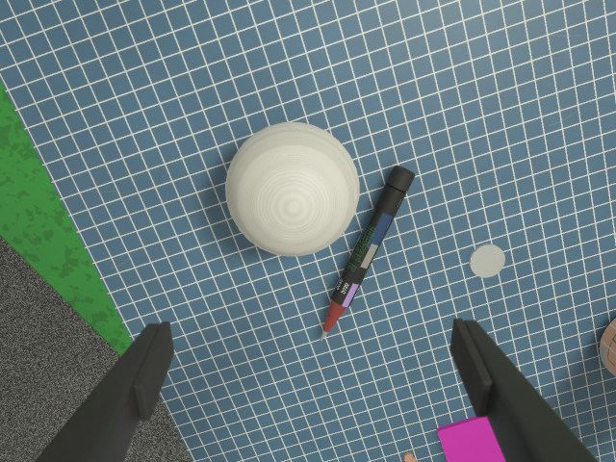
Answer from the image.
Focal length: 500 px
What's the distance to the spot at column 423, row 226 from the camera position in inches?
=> 11.7 in
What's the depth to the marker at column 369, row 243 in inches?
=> 11.2 in
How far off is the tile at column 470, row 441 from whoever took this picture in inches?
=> 13.5 in
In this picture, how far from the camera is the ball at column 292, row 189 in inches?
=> 8.6 in
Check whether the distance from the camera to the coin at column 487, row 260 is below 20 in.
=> yes
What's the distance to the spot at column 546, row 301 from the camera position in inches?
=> 12.4 in
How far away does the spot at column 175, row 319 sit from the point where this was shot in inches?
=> 12.2 in
